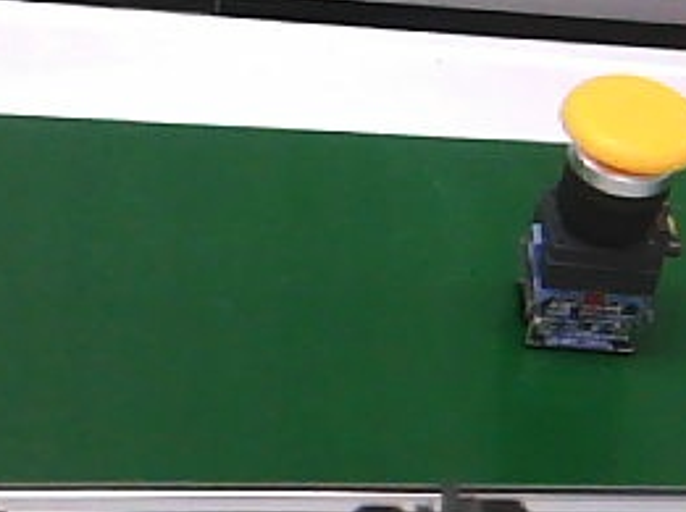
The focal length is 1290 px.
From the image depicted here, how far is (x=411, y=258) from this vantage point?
0.390m

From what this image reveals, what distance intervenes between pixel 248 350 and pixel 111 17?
0.288 m

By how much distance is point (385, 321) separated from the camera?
0.369m

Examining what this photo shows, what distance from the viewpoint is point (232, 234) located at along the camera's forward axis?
391 millimetres

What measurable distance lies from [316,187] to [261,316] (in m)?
0.061

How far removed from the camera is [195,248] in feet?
1.267

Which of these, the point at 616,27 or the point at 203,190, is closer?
the point at 203,190

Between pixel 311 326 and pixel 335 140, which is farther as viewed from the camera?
pixel 335 140

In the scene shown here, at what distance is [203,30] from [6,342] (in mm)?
280

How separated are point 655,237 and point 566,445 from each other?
6.0 cm

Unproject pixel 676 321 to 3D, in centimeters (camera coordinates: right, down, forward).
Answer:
(10.0, 2.0, 37.9)

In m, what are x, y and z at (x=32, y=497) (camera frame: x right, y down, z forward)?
(-0.075, 0.058, 0.316)

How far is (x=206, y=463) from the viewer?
1.070 ft

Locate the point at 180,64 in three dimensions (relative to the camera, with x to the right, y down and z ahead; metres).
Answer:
(-0.071, -0.084, 0.576)

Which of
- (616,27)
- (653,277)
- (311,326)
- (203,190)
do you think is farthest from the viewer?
(616,27)

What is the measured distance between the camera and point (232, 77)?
57.3 centimetres

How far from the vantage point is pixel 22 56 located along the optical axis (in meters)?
0.568

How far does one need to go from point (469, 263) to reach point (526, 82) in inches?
8.78

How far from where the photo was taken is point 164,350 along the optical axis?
1.159 feet

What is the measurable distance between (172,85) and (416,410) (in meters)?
0.264

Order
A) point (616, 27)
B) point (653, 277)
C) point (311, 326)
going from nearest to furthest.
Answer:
point (653, 277) → point (311, 326) → point (616, 27)

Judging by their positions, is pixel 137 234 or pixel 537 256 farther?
pixel 137 234

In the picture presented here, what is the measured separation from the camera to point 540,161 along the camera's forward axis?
0.432 m
